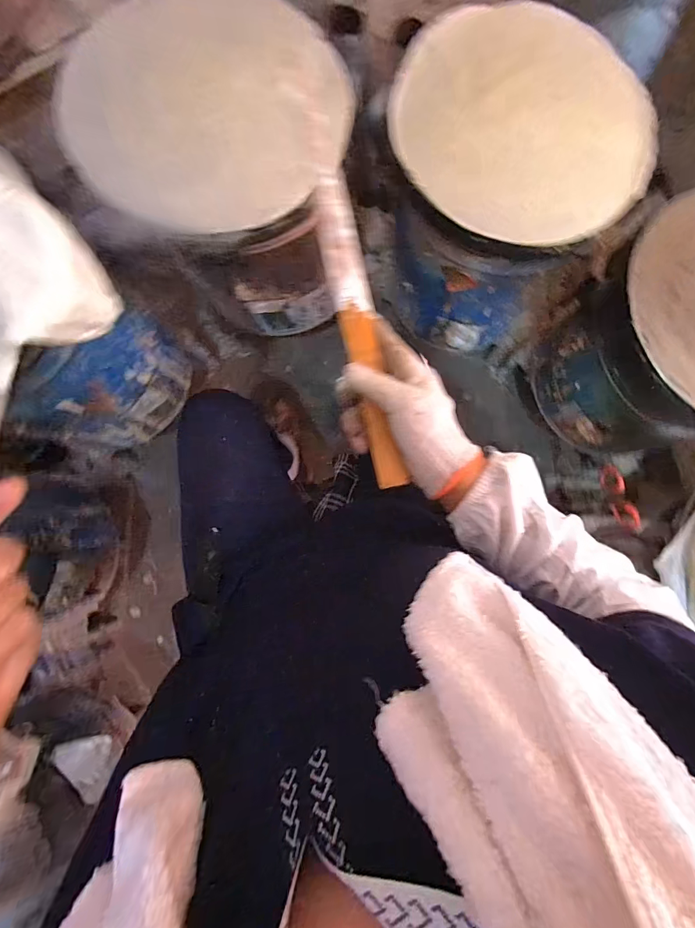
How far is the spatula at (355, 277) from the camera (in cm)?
40.0
